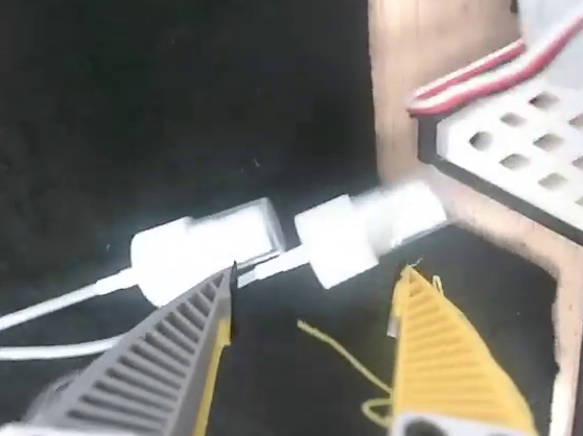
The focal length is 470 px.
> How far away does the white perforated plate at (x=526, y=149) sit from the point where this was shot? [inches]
approx. 5.0 in
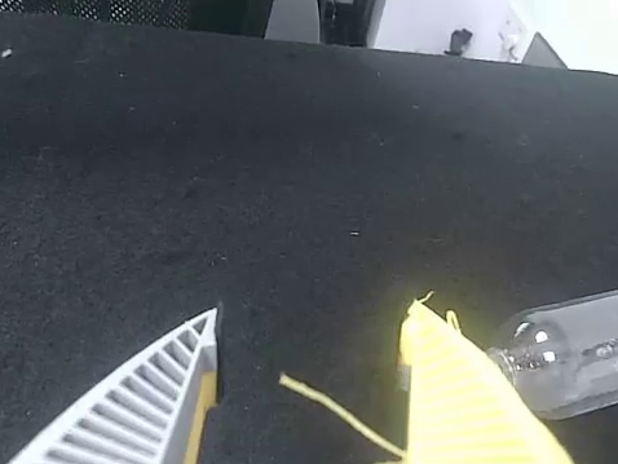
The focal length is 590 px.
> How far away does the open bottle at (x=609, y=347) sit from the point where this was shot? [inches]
approx. 9.3 in
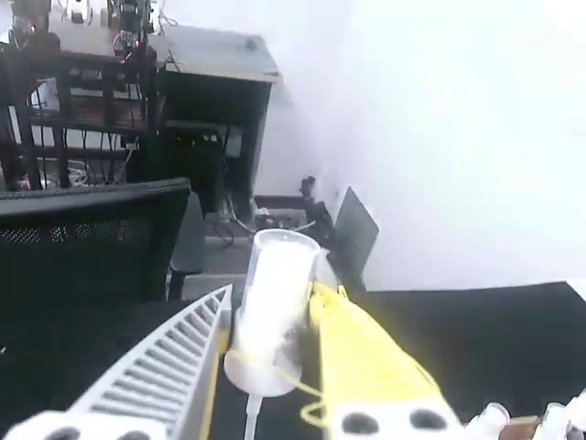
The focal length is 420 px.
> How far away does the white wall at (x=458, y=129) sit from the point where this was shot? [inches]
approx. 43.6 in
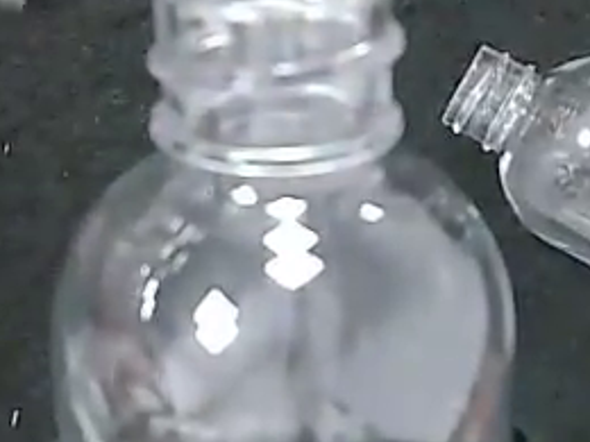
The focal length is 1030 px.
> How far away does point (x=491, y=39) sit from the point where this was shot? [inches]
approx. 10.2 in
